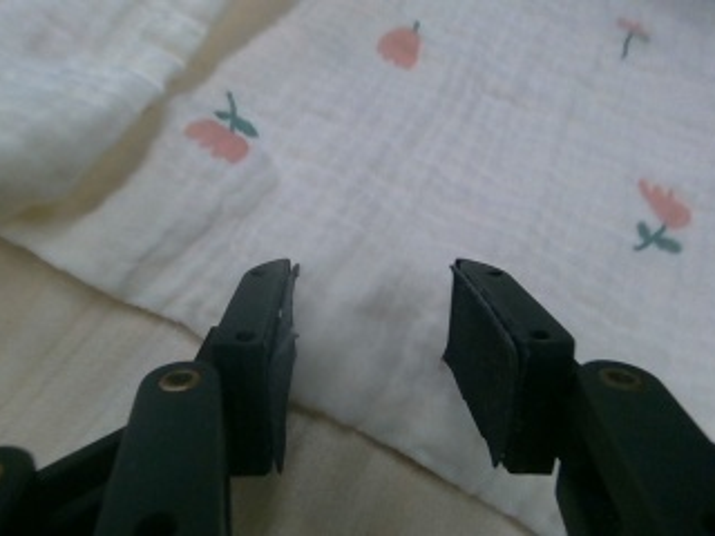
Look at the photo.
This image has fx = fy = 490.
- how far away is the fabric at (479, 168) from the camera in this shot
(Use "None" if it's out of view.)
- around 17.9 cm
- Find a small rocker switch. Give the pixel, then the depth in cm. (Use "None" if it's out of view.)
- None
- Looking from the camera, how much further away is the spot at (229, 117) than the spot at (633, 391)?
- around 10.2 cm
- What's the range from the camera to the spot at (50, 336)?
- around 12.3 cm
